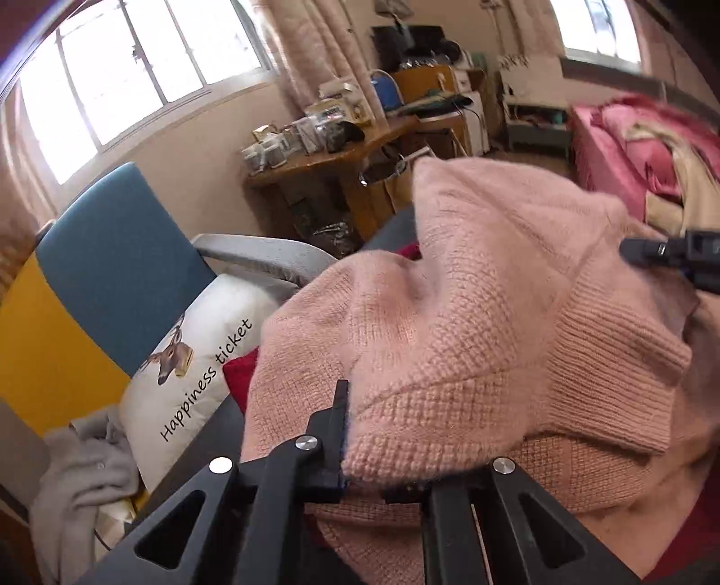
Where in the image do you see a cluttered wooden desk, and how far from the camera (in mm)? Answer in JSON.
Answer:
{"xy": [324, 157], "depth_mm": 726}

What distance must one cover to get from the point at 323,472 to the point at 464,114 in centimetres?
151.2

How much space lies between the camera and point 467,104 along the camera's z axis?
1046 millimetres

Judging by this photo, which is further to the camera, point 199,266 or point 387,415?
point 199,266

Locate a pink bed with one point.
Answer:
(630, 149)

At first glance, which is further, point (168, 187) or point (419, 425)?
point (168, 187)

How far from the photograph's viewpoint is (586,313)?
0.387 ft

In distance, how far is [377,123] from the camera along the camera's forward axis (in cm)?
94.0

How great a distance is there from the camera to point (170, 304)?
0.584 m

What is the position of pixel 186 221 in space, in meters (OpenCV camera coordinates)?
(-0.638, -0.340, 0.838)

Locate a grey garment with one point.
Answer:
(77, 473)

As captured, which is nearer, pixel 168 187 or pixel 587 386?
pixel 587 386

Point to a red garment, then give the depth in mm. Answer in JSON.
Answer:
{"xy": [241, 374], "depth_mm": 233}

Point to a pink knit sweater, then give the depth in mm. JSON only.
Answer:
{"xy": [473, 315], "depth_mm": 91}

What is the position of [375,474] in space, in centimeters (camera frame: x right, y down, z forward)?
(0.4, 4.2, 6.4)

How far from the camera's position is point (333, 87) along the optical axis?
2.736ft

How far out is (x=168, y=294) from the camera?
1.899 feet

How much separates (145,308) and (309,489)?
2.303 ft

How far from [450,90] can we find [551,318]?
69.15 inches

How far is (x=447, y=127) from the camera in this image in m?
1.033

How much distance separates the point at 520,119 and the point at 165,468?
2.696 m

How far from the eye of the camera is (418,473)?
0.203 feet
